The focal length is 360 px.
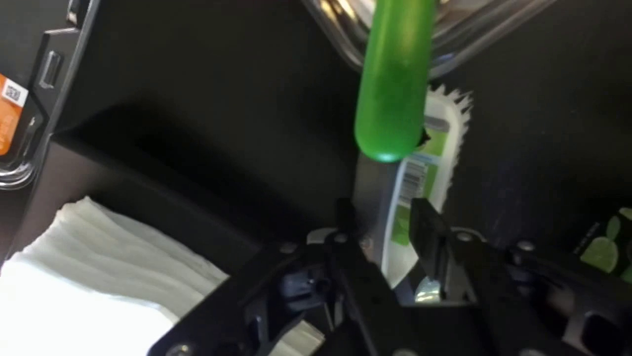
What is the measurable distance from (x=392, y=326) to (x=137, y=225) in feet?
0.514

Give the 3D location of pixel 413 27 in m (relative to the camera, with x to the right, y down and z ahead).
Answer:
(0.027, -0.044, 0.105)

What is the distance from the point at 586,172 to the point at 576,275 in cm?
13.4

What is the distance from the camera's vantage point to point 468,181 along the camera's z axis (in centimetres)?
21.4

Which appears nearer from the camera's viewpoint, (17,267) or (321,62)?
(17,267)

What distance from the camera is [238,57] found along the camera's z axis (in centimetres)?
19.0

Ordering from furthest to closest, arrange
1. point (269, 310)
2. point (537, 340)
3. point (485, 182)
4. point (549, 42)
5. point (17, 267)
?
1. point (485, 182)
2. point (549, 42)
3. point (17, 267)
4. point (269, 310)
5. point (537, 340)

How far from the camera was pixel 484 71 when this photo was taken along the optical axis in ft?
0.616

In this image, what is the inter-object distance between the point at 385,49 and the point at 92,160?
0.482ft

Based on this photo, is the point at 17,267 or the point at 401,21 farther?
the point at 17,267

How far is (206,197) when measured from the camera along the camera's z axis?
0.201 metres

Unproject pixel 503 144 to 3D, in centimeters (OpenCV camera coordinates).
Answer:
(10.4, -2.0, 20.4)

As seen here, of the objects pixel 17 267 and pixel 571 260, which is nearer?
pixel 571 260

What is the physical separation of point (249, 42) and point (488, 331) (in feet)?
0.546

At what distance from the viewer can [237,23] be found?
0.602 ft

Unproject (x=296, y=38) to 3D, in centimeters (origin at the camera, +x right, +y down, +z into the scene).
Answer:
(-1.1, -7.2, 18.5)

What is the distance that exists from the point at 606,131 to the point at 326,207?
0.528ft

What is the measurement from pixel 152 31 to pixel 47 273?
123 millimetres

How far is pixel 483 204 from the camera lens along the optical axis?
0.724 ft

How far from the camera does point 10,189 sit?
23.0cm

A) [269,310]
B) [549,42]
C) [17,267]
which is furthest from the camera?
[549,42]

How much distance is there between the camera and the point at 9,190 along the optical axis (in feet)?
0.756

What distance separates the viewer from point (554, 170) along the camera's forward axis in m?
0.209
